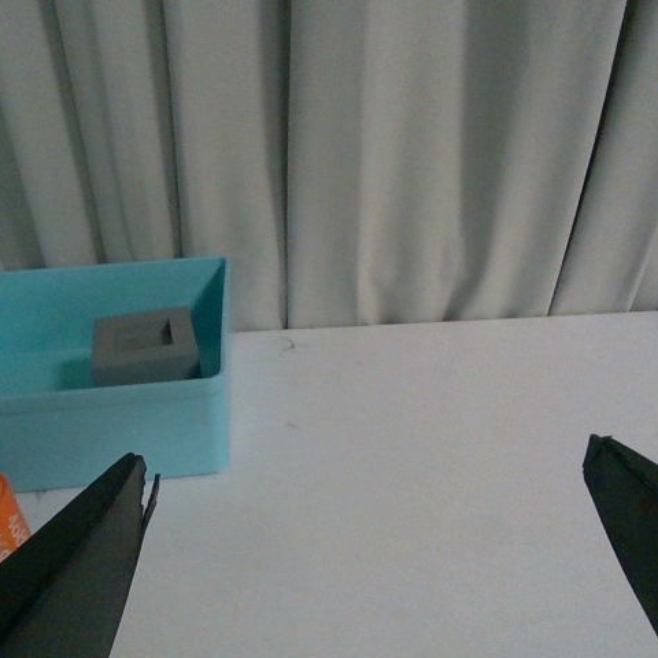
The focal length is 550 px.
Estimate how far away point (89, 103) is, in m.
0.50
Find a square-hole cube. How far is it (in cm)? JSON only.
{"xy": [139, 348], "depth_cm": 47.6}
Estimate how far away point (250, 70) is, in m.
0.50
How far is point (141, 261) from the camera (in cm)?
58.8
